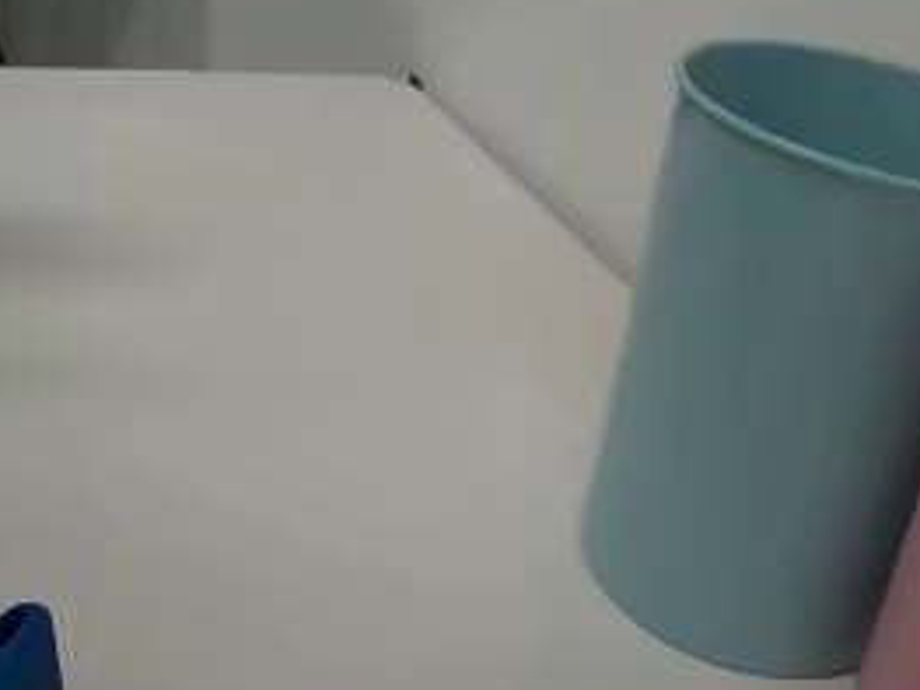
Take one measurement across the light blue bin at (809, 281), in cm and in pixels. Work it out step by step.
Physical size ≈ 26.5 cm
Edge pixels: (648, 629), (901, 71)
Size in pixels = √((901 − 648)² + (629 − 71)²) = 613 px
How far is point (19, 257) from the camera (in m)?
0.75
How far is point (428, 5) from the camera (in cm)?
112.9
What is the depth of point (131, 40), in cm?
199.9
